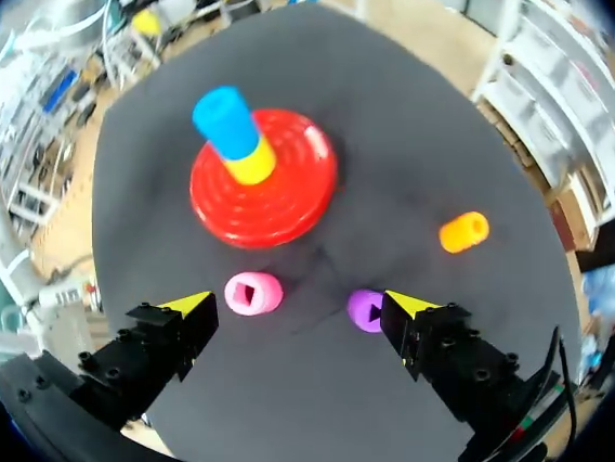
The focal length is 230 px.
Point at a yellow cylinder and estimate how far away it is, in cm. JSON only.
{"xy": [252, 168], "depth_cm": 20.7}
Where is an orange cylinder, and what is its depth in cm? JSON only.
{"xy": [465, 232], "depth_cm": 17.1}
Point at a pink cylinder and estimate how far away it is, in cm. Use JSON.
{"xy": [265, 292], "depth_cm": 17.2}
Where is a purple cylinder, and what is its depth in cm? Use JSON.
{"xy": [361, 303], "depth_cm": 16.3}
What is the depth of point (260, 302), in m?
0.165
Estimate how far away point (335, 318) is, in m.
0.204
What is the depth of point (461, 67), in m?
1.251
